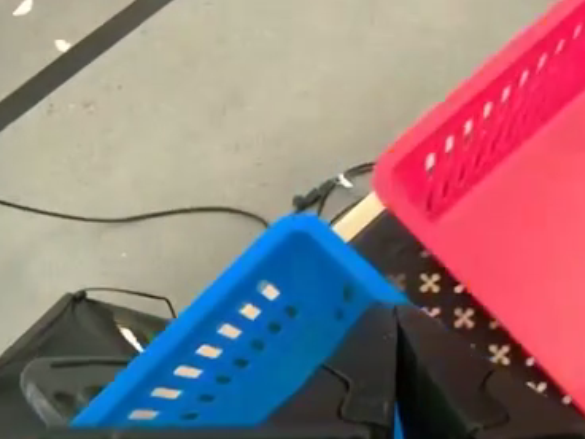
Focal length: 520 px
Where along the depth axis is the point at x=355, y=15, counting from the camera, in cm? Round it. Answer: 133
what is distance of the point at x=23, y=147 to the camera
(in cm) Round it. Answer: 136
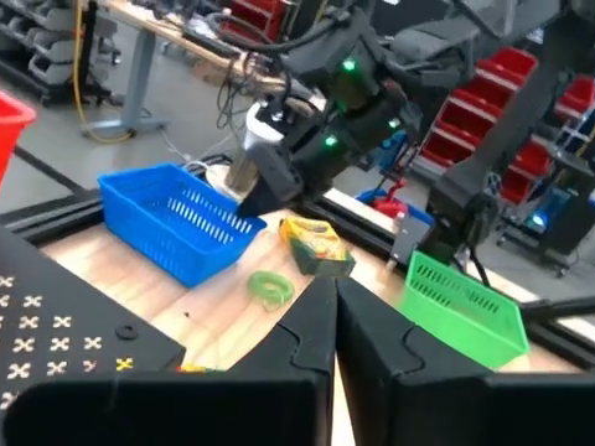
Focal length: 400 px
Where along the depth axis is the point at x=68, y=107, counting from the camera, in cm? Round it. Answer: 263
what is distance of the point at x=118, y=103 to the camera
(in cm) Round it. Answer: 294
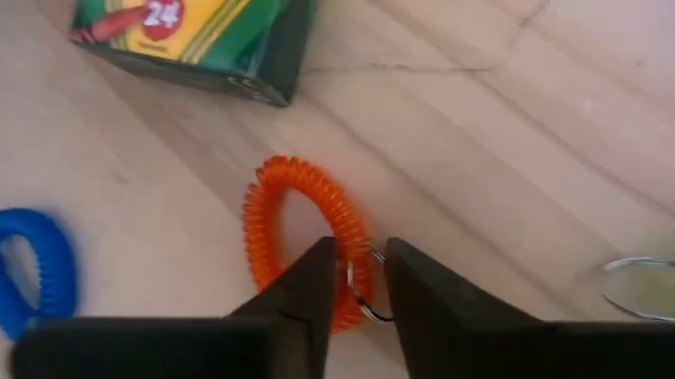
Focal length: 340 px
Where along the depth axis is the point at x=79, y=48, counting from the camera, in cm? Round it. Answer: 15
what is distance of the point at x=474, y=186 to the camera
(in cm) Round it. Answer: 11
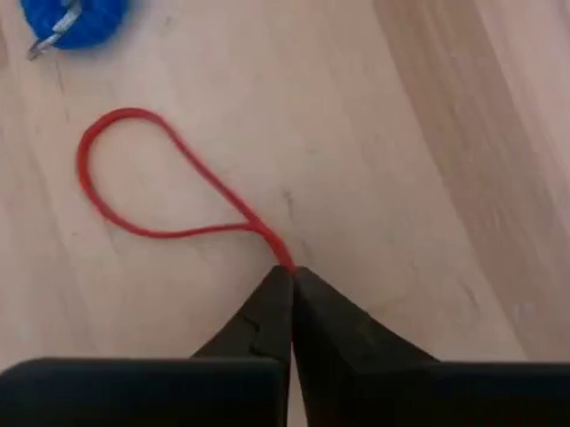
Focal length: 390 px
Where along the depth axis is the point at x=5, y=333, counting from the camera, in cm? Round it. Answer: 11
what is distance of the point at x=291, y=126 to the camera
(in cm) Round it. Answer: 11
